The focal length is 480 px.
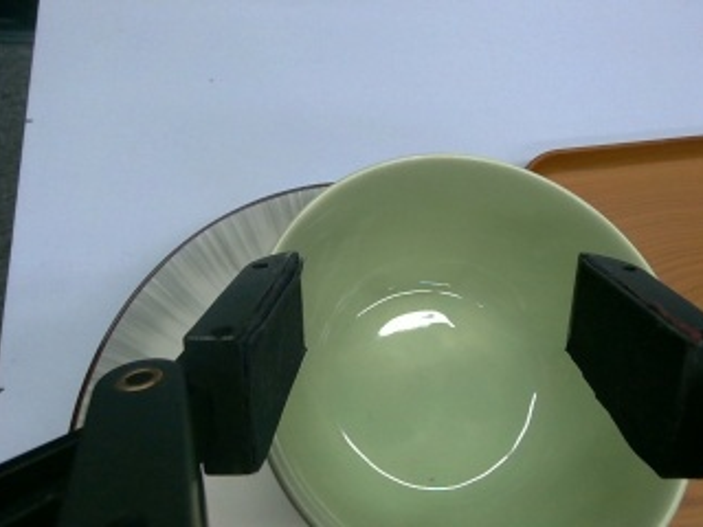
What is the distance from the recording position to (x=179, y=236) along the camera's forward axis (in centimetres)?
20.6

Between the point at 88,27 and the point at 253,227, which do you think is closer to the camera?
the point at 253,227

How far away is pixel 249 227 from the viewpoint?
0.183m

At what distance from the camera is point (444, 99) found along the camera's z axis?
0.839 ft

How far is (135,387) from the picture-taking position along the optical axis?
0.226 feet

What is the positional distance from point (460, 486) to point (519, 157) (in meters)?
0.164

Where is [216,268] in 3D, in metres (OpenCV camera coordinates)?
(-0.049, 0.002, 0.180)

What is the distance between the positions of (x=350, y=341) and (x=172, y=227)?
0.304 ft

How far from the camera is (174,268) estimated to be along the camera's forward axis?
170 mm

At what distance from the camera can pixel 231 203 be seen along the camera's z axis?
0.215 m

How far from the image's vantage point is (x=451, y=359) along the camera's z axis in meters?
0.182

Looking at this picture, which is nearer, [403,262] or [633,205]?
[403,262]

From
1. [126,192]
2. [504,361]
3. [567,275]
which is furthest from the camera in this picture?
[126,192]

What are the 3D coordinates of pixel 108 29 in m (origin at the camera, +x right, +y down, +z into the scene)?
(-0.123, -0.119, 0.250)

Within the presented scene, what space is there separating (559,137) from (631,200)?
0.051m

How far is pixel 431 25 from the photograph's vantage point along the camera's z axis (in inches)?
11.04

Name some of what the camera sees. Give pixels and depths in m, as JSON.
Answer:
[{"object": "pale green bowl", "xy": [442, 363], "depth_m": 0.181}]

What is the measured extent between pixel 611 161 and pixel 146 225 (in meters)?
0.233
